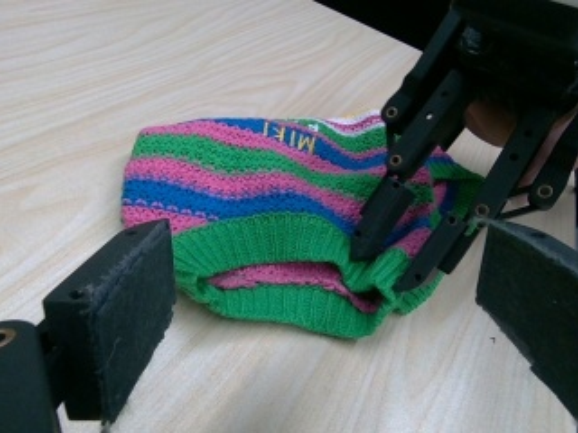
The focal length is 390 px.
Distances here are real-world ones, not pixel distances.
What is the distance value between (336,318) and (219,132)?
0.355 feet

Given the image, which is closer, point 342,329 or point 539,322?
point 539,322

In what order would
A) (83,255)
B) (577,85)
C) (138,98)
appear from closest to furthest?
(577,85) < (83,255) < (138,98)

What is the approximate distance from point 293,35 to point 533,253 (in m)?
0.369

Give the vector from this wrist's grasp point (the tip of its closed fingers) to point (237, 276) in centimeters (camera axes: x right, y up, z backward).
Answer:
(-3.3, -1.8, -5.4)

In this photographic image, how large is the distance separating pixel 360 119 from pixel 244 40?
163 mm

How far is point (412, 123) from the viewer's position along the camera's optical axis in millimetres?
175

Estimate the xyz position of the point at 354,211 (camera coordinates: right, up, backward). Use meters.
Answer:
(0.033, 0.002, -0.197)

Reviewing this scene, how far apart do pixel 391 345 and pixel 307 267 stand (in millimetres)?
50

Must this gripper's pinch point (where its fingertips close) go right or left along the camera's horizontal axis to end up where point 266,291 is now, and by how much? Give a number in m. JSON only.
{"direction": "left", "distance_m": 0.020}

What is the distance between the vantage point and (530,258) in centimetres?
7.9

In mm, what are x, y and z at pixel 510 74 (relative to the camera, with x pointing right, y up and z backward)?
(87, 56, -152)

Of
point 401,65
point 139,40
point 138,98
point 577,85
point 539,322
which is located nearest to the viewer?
point 539,322

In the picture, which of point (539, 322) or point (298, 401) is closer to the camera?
point (539, 322)

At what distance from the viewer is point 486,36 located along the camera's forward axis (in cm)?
15.6

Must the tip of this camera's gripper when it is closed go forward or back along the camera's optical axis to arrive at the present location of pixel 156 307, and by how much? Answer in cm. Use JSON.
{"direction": "back", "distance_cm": 2.6}

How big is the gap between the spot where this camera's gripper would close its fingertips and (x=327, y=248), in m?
0.064

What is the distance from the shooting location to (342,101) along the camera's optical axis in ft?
1.043

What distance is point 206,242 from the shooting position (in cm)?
16.5

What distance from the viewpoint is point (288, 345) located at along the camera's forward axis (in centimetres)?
16.0

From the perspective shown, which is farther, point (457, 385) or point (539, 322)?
point (457, 385)

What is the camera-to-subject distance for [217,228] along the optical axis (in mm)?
171

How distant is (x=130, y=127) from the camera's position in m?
0.231

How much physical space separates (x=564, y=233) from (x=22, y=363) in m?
0.311

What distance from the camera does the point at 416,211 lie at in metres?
0.195

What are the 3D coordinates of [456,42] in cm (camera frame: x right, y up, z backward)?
(7.2, 7.5, -16.8)

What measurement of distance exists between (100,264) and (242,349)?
0.092m
